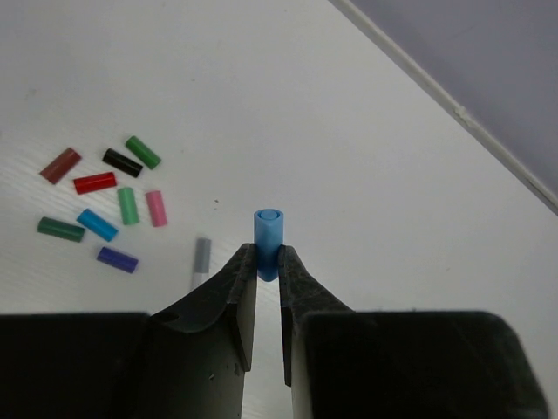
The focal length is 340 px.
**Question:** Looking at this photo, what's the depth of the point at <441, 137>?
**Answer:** About 17.8 inches.

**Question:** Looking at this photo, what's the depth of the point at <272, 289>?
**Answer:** About 13.3 inches.

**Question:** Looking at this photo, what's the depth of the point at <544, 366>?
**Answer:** About 20.9 inches.

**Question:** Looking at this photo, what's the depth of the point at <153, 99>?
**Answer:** About 11.7 inches.

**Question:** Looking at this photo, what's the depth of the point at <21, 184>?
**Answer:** About 10.0 inches.

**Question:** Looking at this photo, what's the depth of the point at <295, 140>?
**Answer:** About 14.0 inches.

